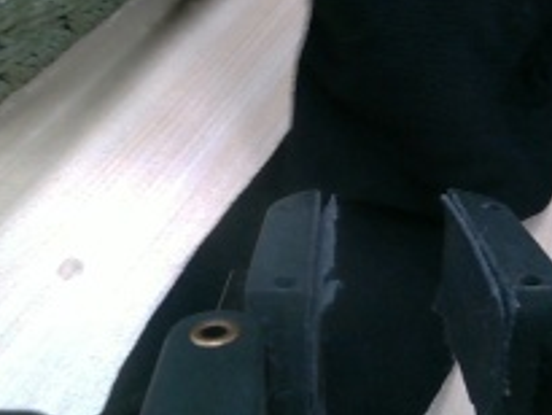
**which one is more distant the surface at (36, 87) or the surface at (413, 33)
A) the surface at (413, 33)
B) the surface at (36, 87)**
B)

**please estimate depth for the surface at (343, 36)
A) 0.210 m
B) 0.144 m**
B)

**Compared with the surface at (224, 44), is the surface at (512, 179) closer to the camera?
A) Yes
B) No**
A)

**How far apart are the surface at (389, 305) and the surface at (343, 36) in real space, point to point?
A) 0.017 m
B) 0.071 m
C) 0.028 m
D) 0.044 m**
B)

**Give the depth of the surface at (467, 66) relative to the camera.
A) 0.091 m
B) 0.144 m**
B)

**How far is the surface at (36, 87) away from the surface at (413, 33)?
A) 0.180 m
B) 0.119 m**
B)

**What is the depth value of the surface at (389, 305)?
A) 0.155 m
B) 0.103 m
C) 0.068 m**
A)

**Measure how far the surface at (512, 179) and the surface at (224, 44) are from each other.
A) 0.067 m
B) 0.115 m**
B)

